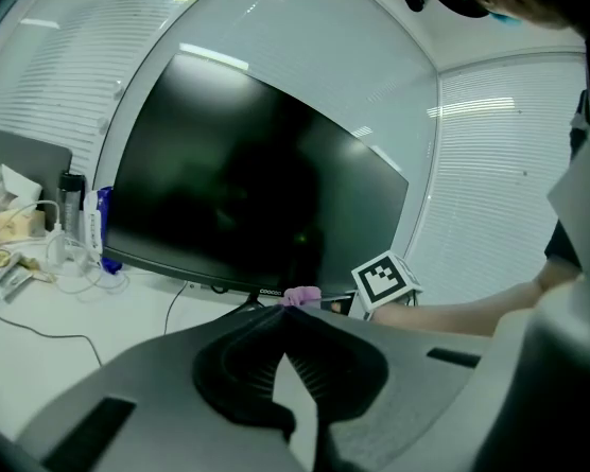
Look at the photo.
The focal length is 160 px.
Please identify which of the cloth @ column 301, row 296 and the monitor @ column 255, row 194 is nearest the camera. monitor
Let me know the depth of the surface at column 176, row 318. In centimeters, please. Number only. 25
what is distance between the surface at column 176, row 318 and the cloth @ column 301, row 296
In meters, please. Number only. 0.25
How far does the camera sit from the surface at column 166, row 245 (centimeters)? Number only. 21
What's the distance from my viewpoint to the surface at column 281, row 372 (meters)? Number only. 0.24
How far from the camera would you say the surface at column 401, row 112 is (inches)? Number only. 22
